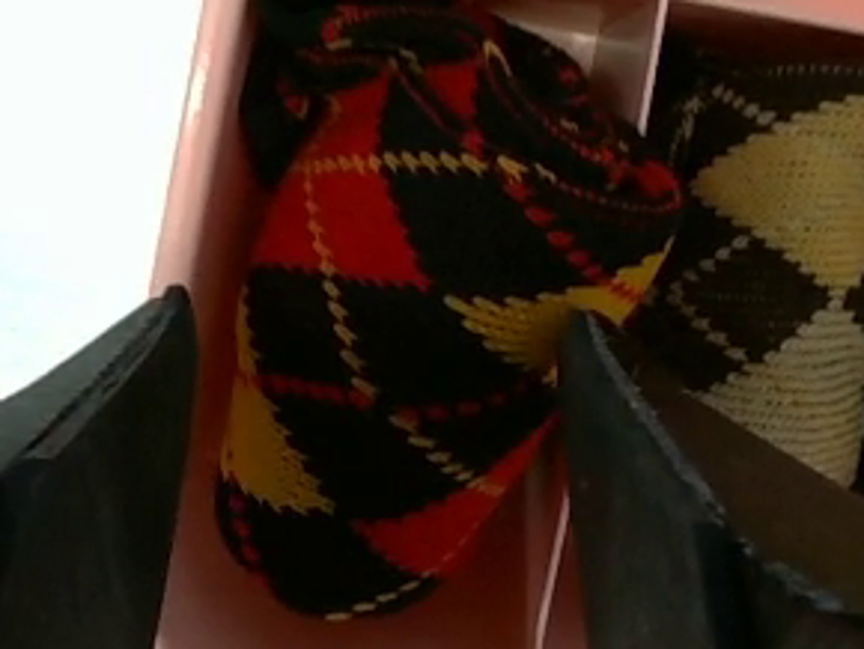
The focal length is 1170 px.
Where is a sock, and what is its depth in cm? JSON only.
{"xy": [460, 200], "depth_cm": 14.8}
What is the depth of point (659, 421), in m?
0.103
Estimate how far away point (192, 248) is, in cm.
15.8
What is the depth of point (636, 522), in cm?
9.8
